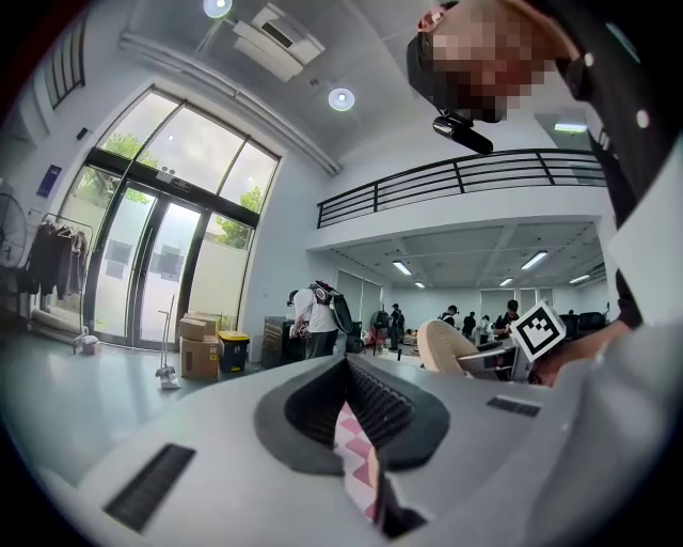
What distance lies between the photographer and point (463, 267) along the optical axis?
3945 mm

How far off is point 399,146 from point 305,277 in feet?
11.923

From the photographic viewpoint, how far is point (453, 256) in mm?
3466

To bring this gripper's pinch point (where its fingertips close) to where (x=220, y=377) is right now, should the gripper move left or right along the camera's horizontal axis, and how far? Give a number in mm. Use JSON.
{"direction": "left", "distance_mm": 1603}

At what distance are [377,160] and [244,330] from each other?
445.8 centimetres

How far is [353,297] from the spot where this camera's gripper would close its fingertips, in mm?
5379

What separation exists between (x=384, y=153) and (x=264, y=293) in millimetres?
3982

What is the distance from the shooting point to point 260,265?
282.4 centimetres

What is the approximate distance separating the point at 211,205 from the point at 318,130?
3.597m

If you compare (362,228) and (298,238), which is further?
(298,238)

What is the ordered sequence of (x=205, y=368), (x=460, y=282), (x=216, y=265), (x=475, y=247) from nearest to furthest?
(x=205, y=368) < (x=216, y=265) < (x=475, y=247) < (x=460, y=282)

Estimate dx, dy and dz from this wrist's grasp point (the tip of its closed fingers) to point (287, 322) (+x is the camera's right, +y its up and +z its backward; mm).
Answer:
(-823, -671, -2202)

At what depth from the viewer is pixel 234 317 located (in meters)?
2.586

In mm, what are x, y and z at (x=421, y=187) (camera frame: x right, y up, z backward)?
(1397, 1528, -2456)

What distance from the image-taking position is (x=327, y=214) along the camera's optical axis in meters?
3.730

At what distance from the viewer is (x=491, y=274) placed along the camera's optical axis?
3.899 metres

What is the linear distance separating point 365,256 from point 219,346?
392.7 centimetres

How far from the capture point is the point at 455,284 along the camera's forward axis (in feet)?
18.531

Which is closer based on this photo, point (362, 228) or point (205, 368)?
point (205, 368)

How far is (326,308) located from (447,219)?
2.012 metres

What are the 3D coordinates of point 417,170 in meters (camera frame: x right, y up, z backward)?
(1.378, 1.879, -2.446)

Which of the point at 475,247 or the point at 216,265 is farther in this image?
the point at 475,247

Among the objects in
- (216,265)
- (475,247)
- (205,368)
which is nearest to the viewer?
(205,368)

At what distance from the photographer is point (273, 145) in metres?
2.986

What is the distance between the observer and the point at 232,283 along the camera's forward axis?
2607 millimetres

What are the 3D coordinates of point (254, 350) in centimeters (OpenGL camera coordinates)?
(-150.8, -133.2, -243.8)

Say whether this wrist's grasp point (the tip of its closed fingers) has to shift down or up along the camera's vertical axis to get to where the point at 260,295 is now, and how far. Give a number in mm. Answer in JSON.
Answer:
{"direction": "down", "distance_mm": 341}
